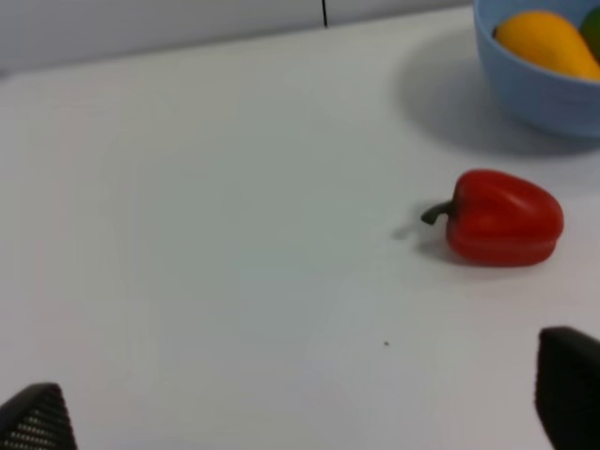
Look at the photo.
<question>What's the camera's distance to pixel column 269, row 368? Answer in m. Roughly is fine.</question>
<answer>0.42 m, roughly.</answer>
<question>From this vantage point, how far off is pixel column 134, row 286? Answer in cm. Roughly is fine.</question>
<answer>47 cm, roughly.</answer>
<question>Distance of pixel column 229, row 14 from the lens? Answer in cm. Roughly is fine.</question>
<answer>69 cm.</answer>
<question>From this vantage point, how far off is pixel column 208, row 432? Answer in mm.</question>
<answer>It's about 388 mm away.</answer>
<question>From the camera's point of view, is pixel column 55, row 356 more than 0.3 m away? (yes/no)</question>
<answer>yes</answer>
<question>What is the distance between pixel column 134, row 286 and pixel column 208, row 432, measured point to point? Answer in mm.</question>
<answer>Estimated: 145 mm.</answer>
